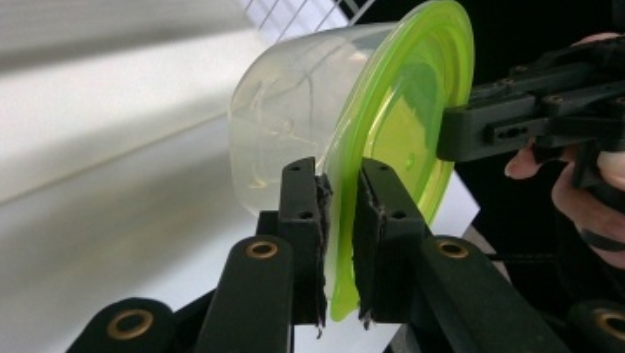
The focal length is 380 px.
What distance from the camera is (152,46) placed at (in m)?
0.312

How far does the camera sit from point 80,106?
257mm

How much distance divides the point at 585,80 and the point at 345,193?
0.155 m

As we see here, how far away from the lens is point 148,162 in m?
0.282

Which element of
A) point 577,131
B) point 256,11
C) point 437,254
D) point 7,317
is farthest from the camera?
point 256,11

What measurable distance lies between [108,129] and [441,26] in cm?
23.1

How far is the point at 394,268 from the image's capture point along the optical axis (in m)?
0.079

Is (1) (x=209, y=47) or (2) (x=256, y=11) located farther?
(2) (x=256, y=11)

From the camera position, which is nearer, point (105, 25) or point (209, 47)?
point (105, 25)

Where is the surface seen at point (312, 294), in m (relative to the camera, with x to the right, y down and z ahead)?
(0.000, 0.025, 0.081)

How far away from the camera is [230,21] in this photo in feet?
1.240

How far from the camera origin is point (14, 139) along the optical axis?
224 millimetres

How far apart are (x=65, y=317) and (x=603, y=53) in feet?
1.047

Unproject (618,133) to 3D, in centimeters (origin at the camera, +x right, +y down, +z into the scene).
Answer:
(11.3, -1.6, 14.3)

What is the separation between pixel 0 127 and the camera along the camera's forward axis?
0.730 ft

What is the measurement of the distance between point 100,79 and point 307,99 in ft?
0.682

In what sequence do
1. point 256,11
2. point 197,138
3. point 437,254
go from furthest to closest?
point 256,11, point 197,138, point 437,254

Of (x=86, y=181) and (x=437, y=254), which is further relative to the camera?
(x=86, y=181)

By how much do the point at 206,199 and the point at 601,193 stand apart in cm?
25.4

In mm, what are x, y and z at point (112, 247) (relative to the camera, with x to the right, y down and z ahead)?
(-133, 47, 244)

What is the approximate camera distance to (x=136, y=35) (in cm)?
30.7

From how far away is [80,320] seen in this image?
21.7 cm

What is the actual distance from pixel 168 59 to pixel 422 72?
0.795 feet
